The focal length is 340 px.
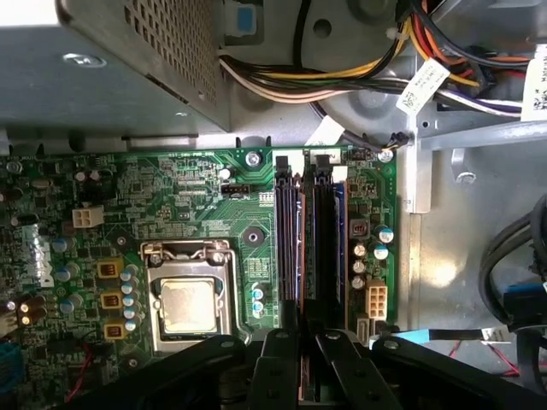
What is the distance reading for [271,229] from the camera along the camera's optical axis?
0.190 m

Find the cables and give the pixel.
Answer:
[342, 77]

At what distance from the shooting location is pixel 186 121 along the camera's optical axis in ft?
0.446

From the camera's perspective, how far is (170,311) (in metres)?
0.191

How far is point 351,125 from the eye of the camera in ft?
0.631

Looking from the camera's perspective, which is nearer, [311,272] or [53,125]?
[53,125]

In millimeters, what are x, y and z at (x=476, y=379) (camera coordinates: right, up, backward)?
(50, -42, -83)

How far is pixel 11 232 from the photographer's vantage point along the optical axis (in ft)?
0.631

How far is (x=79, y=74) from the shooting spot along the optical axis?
65 millimetres

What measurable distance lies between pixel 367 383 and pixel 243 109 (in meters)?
0.152

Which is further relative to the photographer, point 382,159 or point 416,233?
point 416,233

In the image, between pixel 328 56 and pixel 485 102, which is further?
pixel 328 56

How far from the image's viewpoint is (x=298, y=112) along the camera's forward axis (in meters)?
0.190

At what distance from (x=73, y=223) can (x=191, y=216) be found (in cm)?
6.2

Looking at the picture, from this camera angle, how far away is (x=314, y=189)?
172 millimetres

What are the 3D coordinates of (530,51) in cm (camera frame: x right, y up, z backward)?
(14.0, 8.6, -18.2)

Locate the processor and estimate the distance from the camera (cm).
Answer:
(188, 308), 19.1 cm

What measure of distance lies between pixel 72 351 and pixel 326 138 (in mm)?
196

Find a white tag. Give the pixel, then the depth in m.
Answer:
[421, 87], 0.154 m

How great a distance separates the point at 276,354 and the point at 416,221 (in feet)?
0.458
